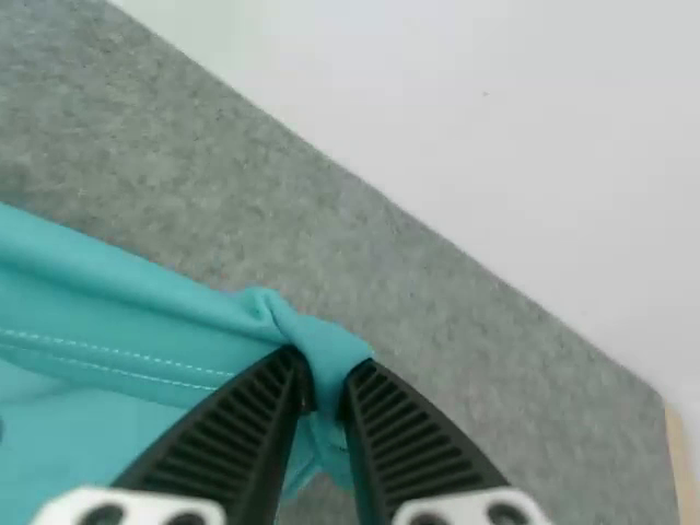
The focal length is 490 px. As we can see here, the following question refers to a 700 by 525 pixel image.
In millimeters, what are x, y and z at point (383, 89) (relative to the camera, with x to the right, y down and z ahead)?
(16, -138, 391)

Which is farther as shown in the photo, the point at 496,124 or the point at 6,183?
the point at 496,124

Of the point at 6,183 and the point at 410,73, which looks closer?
the point at 6,183

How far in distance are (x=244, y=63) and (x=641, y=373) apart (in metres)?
0.50

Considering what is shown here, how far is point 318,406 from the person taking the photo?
126 mm

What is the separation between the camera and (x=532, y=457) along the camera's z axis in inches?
15.34

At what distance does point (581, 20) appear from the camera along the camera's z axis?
12.54 inches

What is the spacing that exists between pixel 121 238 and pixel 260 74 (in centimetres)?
18.9

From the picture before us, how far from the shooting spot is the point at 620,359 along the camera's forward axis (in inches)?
20.43

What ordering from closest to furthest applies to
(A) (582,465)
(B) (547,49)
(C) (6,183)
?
(C) (6,183)
(B) (547,49)
(A) (582,465)

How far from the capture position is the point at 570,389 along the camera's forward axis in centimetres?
45.3

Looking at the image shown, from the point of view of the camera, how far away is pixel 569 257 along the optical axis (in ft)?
1.52

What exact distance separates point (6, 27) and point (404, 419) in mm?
374

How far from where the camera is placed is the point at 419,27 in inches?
13.75

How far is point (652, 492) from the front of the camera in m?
0.45

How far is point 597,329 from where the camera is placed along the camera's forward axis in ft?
1.70

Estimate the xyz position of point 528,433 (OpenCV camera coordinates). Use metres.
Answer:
(0.134, 0.138, 0.401)

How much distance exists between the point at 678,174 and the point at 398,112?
22.0 cm

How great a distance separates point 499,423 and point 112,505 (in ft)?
1.18

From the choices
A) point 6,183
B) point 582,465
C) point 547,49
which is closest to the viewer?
point 6,183

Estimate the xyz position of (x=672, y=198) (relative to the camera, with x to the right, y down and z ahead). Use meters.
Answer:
(0.247, -0.052, 0.395)

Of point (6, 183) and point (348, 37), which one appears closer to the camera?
point (6, 183)

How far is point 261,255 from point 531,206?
9.46 inches
